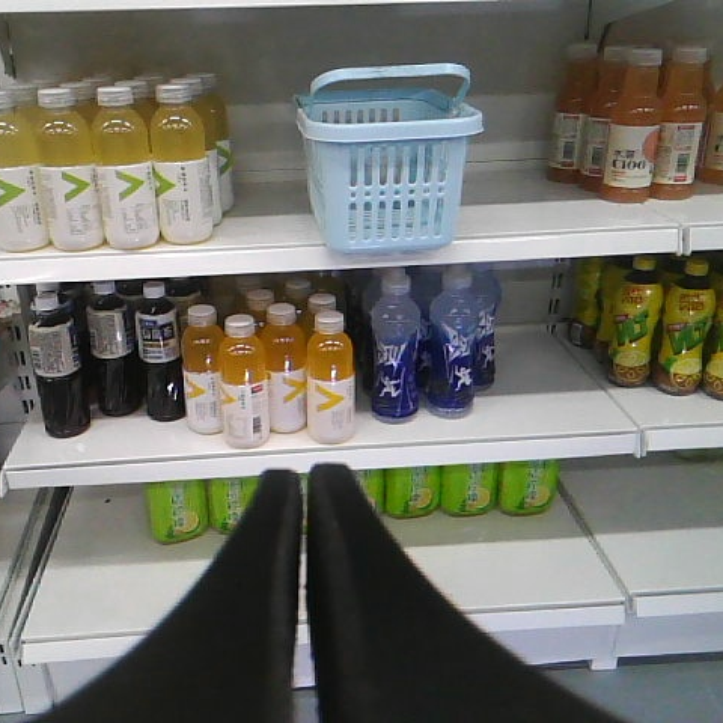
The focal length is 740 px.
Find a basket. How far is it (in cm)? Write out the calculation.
Pixel: (384, 149)
Endpoints: (386, 66), (397, 251)
Span in the image = √((397 − 386)² + (251 − 66)²) = 185 px
Real span ≈ 20.4 cm
Depth = focal length × real span / span in the image = 740 × 20.4 / 185 = 81.6 cm
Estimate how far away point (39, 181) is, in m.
0.869
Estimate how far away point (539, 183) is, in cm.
114.5
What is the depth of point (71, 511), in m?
1.320
